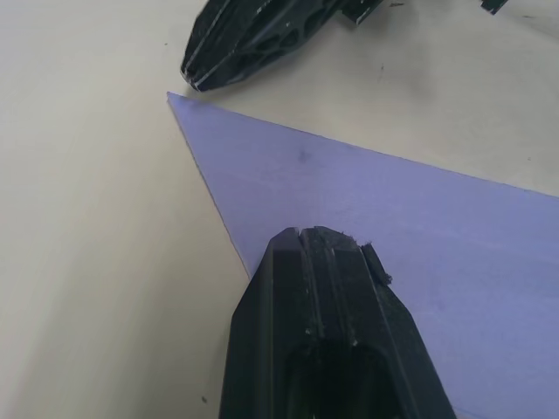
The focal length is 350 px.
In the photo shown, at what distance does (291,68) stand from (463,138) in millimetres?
70

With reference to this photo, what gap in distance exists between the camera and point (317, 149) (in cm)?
11.1

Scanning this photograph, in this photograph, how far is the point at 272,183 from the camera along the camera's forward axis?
0.344ft

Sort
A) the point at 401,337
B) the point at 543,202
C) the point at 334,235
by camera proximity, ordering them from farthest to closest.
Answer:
the point at 543,202, the point at 334,235, the point at 401,337

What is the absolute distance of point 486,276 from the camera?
9.8cm

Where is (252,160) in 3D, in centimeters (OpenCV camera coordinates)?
(-0.8, -1.5, 10.7)

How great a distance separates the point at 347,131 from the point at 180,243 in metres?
0.066

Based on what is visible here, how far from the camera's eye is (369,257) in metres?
0.073

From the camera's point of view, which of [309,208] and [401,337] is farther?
[309,208]

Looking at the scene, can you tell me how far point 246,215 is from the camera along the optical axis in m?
0.100

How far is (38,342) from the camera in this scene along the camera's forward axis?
3.13 inches

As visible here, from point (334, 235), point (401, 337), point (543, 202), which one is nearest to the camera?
point (401, 337)

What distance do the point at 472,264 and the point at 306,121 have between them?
0.229ft

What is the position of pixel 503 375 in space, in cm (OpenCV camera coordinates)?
(5.8, 4.3, 8.8)

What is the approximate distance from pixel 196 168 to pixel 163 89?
3.4 centimetres

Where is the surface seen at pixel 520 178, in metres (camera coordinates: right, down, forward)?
(0.087, -0.011, 0.123)

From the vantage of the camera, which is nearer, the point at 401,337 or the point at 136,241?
the point at 401,337

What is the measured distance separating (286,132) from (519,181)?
0.086 meters

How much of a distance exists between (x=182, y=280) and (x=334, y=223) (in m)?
0.047

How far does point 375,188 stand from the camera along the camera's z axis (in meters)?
0.110

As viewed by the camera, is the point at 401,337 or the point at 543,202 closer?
the point at 401,337

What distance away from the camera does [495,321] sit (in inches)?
3.68

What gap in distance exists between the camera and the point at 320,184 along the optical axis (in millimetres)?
107
